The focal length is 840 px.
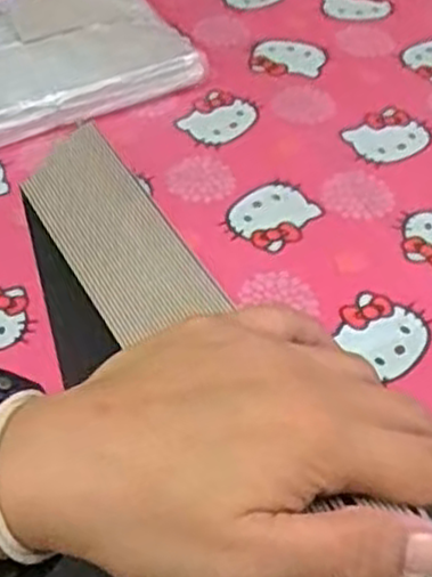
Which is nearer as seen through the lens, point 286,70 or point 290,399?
point 290,399

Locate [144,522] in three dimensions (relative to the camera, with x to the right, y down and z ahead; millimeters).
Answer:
(-17, 57, 200)

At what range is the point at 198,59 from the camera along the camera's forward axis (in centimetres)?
89.8

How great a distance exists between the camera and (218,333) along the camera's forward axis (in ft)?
0.817

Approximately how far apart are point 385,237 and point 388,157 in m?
0.113

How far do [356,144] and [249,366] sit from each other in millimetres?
617

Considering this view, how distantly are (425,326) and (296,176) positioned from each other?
0.205 m

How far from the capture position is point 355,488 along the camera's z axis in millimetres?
224

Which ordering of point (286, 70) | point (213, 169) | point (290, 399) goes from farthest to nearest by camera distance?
point (286, 70)
point (213, 169)
point (290, 399)

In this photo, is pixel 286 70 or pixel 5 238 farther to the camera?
pixel 286 70

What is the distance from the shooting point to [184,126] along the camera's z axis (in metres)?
0.848

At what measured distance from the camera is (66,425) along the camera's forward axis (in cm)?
21.9

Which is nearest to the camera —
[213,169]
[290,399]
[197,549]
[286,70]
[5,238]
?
[197,549]

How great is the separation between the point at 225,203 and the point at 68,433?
56.4cm

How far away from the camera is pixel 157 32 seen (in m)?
0.929

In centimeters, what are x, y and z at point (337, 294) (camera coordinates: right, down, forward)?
(9.7, 0.6, 67.4)

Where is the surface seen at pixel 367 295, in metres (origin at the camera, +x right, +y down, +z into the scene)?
(0.120, 0.007, 0.676)

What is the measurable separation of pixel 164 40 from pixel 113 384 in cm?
74.3

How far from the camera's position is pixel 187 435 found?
0.705ft

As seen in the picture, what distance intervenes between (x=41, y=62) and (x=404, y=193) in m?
0.383

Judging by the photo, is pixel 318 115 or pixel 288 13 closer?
pixel 318 115

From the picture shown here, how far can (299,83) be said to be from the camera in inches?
35.79

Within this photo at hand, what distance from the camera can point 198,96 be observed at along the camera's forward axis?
0.881m
